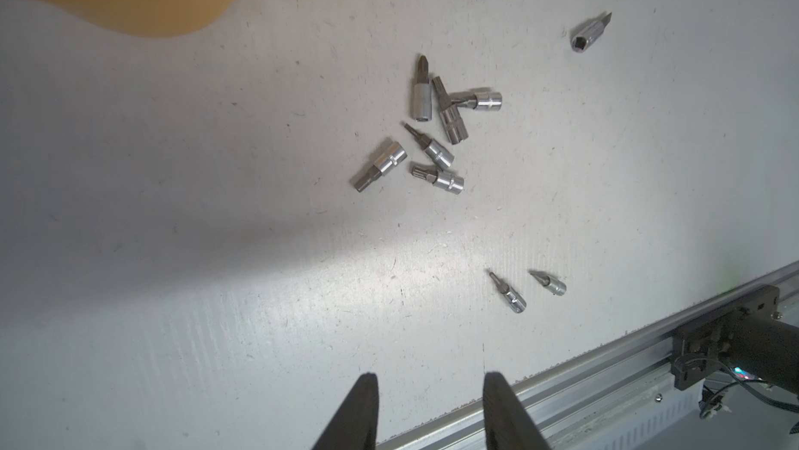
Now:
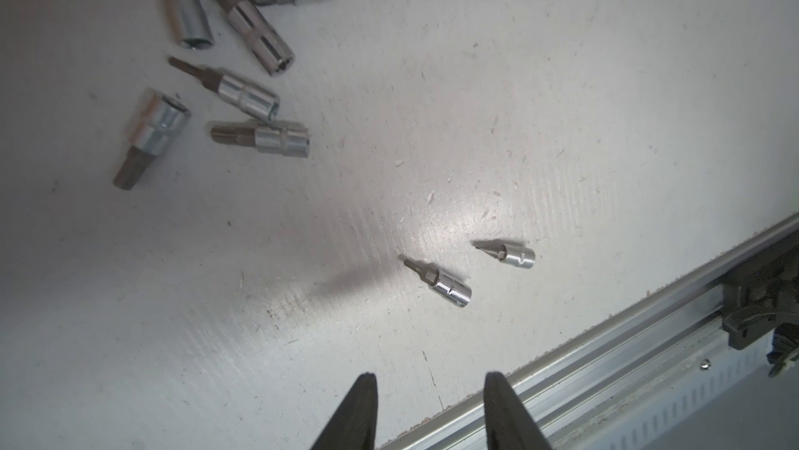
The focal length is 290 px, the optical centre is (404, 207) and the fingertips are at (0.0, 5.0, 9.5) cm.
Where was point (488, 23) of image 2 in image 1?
[561, 137]
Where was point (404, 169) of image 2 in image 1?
[501, 212]
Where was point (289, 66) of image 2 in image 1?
[462, 141]
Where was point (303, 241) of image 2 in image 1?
[435, 246]
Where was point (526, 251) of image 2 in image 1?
[560, 283]
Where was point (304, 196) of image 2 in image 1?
[444, 217]
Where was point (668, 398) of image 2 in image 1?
[634, 420]
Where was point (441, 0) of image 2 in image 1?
[541, 120]
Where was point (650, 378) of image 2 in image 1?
[622, 401]
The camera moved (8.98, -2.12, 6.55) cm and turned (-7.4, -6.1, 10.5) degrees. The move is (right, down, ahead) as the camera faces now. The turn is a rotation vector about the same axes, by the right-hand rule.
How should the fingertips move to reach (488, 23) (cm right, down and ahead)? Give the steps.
In image 1: (561, 137)
Lens distortion: small
Corrected for the turn = (561, 137) rotated by (7.4, 6.1, -10.5) degrees = (591, 55)
Shift in x = 591 - 488 = 103 px
Pixels from centre = 591 - 404 = 187 px
Depth = (focal length * move right - pixels from centre * move ahead) / shift = (290 * 8.98 - 187 * 6.55) / 103 = (2604.2 - 1224.85) / 103 = 1379.35 / 103 = 13.4 cm
Right of the camera ~ 3.9 cm
Down from the camera ~ -8.0 cm
Offset = (right, down, depth) - fingertips = (3.9, -8.0, 13.4) - (0.0, 5.0, 9.5) = (3.9, -13.0, 3.9) cm
Between the fingers? no
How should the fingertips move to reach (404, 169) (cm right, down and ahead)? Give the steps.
In image 1: (501, 212)
Lens distortion: small
Corrected for the turn = (501, 212) rotated by (7.4, 6.1, -10.5) degrees = (534, 152)
Shift in x = 534 - 404 = 130 px
Pixels from centre = 534 - 404 = 130 px
Depth = (focal length * move right - pixels from centre * move ahead) / shift = (290 * 8.98 - 130 * 6.55) / 130 = (2604.2 - 851.5) / 130 = 1752.7 / 130 = 13.5 cm
Right of the camera = (x - centre x) * depth / focal length = (404 - 404) * 13.5 / 290 = 0.0 cm
Down from the camera = (y - centre y) * depth / focal length = (169 - 207) * 13.5 / 290 = -1.8 cm
Offset = (right, down, depth) - fingertips = (0.0, -1.8, 13.5) - (0.0, 5.0, 9.5) = (0.0, -6.8, 4.0) cm
Between the fingers? no
